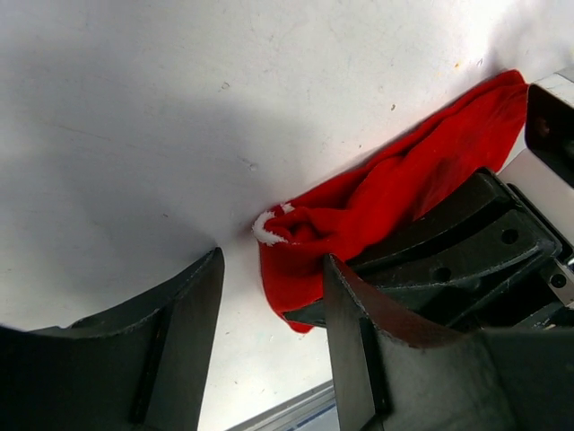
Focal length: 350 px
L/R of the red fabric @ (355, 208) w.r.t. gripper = right
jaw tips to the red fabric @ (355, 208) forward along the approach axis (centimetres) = 2.8
